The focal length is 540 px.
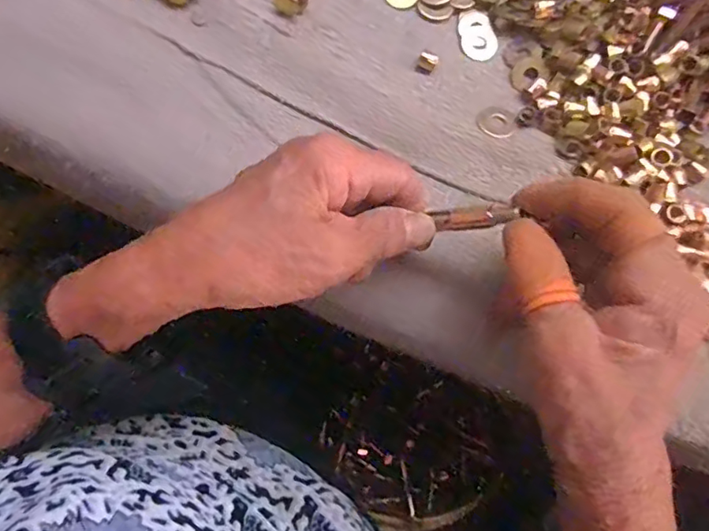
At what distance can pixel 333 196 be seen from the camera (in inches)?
8.21

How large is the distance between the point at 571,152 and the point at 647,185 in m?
0.042

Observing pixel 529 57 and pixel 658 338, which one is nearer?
pixel 658 338

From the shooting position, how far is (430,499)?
0.486 metres

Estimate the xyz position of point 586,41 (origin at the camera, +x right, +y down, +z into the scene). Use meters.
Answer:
(0.129, -0.127, 0.296)

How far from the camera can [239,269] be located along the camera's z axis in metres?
0.195

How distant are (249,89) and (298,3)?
2.43 inches

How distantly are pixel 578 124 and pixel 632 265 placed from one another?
0.114 meters

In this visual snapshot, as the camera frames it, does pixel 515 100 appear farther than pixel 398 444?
No

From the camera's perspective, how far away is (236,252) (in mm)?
195

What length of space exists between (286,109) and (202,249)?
111 millimetres

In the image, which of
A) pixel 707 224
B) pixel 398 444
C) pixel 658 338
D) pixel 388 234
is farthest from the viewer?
pixel 398 444

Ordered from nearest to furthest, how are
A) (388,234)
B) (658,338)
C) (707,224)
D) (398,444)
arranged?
(658,338)
(388,234)
(707,224)
(398,444)

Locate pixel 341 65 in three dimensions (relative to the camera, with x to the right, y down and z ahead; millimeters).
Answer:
(-7, -111, 288)

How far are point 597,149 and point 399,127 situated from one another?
0.336ft

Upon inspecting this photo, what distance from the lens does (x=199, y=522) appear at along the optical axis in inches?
9.91

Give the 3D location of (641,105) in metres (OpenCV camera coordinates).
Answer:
(0.152, -0.086, 0.286)

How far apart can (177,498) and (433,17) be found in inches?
11.19

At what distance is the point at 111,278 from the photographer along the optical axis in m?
0.207

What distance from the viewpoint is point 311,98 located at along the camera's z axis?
27.9 centimetres

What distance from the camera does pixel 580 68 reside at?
28.8 centimetres

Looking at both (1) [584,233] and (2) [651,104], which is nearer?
(1) [584,233]

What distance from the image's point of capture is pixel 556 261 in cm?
21.2
